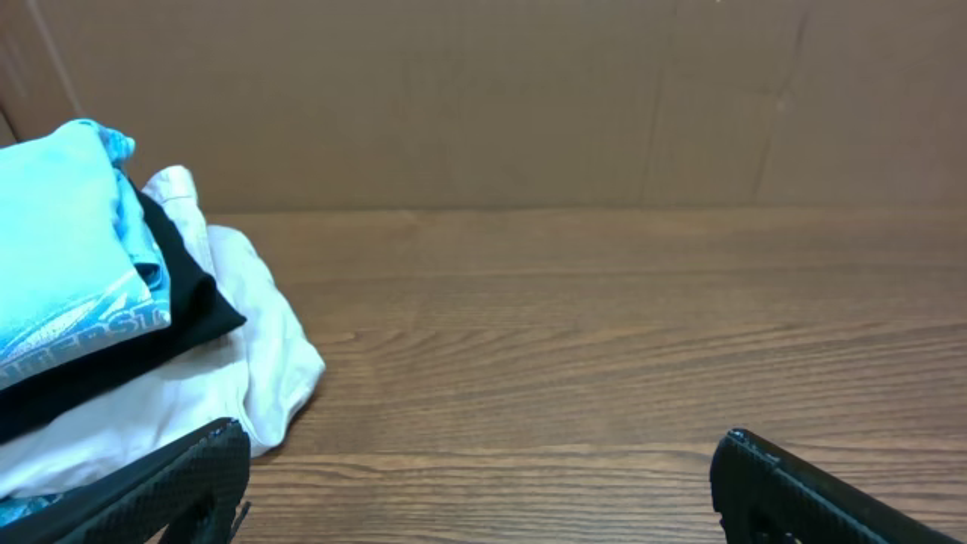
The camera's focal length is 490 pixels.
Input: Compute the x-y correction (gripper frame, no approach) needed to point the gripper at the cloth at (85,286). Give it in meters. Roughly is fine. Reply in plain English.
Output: The sideways and vertical offset from the gripper's axis to the cloth at (85,286) is 0.18 m to the left and 0.03 m down.
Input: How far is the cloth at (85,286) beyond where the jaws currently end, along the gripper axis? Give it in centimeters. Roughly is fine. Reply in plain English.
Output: Ignoring sideways offset, the cloth at (85,286) is ahead of the fingertips along the gripper's pointing direction by 12 cm.
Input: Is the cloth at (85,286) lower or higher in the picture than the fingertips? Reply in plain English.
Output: The cloth at (85,286) is higher in the picture.
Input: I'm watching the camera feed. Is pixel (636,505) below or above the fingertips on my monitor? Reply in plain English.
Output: In the frame, pixel (636,505) is below the fingertips.
